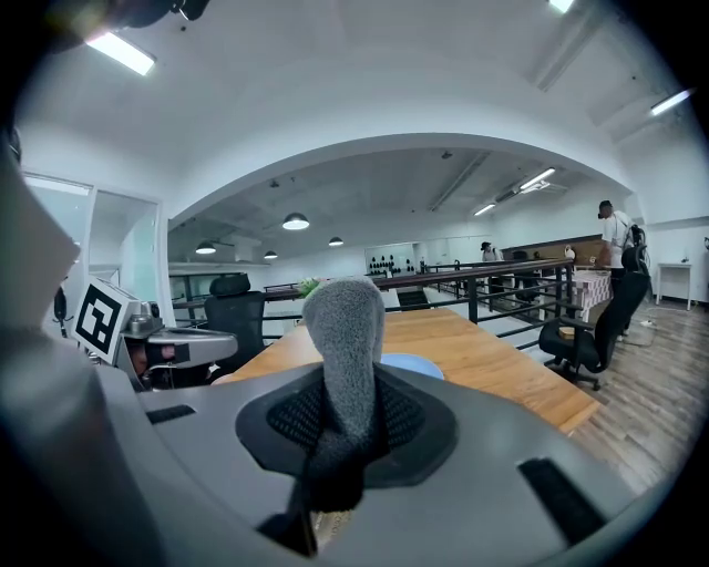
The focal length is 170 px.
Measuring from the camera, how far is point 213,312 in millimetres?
1112

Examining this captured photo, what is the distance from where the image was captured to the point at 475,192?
4.045m

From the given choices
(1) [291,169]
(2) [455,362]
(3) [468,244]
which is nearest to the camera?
(2) [455,362]

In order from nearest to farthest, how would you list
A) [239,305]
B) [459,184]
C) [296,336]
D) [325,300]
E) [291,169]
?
[325,300] → [296,336] → [239,305] → [291,169] → [459,184]

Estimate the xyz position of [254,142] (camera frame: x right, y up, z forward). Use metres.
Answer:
(-1.081, 1.483, 1.323)

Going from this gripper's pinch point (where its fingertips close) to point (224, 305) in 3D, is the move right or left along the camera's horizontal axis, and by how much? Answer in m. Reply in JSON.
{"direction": "left", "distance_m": 1.056}

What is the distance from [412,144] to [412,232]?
403.4 centimetres

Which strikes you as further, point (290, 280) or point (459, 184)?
point (290, 280)

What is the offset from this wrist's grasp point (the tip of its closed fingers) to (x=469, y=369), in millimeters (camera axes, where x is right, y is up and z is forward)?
(359, -223, 312)

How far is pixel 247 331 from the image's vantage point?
1179mm

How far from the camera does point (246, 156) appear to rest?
4.406ft

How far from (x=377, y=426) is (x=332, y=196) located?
4615mm

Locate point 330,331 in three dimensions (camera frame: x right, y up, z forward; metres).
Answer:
(-0.014, -0.030, 0.094)

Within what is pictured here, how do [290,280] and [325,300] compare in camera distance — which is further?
[290,280]

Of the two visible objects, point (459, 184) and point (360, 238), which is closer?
point (459, 184)

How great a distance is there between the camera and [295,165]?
55.04 inches

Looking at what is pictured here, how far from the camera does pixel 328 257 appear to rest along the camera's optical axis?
16.971ft

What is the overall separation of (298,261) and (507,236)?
22.293 ft

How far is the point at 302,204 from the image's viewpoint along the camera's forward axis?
4153mm

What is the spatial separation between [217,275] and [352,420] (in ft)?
19.301

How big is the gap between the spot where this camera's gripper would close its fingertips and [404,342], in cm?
64.7

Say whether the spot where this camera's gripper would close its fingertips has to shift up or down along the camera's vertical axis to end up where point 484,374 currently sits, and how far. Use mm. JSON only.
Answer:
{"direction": "down", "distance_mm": 222}

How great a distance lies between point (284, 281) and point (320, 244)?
172.4cm

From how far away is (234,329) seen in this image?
3.750 feet

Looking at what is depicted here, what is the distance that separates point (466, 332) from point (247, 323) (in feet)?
4.850

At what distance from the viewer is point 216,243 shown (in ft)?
13.157

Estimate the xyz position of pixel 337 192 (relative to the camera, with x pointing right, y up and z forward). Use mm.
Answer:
(-438, 2198, 3873)
